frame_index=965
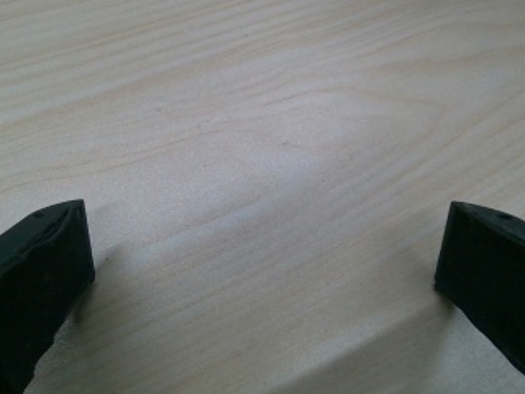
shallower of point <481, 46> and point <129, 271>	Point <129, 271>
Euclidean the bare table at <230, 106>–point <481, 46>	4 in
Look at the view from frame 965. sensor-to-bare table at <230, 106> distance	5 in
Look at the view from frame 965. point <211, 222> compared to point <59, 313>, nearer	Point <59, 313>
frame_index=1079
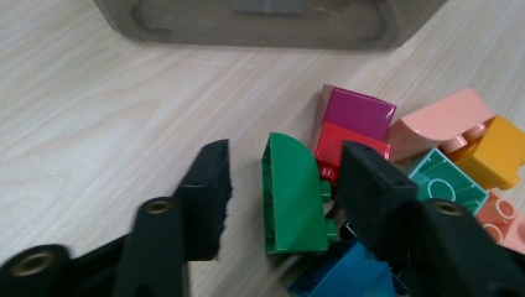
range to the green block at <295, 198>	4 in
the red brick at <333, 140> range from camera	5 in
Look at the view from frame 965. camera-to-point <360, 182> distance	4 in
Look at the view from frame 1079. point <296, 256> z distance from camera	5 in
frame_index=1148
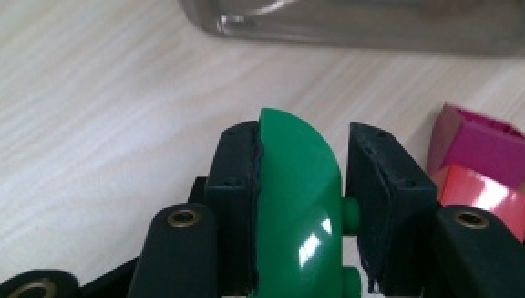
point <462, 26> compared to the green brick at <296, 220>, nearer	The green brick at <296, 220>
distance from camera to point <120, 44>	8 in
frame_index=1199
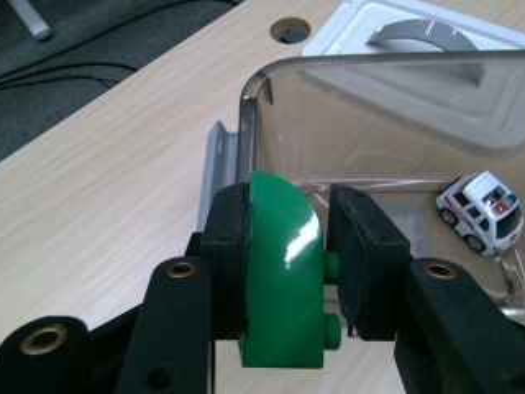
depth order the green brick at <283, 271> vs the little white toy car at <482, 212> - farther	The little white toy car
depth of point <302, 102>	10 in
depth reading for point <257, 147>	8 in
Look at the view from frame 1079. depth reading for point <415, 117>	5 in
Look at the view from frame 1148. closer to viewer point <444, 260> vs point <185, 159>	Point <444, 260>
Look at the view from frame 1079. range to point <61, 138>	5 in
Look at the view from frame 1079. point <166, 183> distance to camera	5 in
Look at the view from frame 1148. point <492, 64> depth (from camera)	8 in
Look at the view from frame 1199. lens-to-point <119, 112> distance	15 in
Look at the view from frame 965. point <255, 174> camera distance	4 in
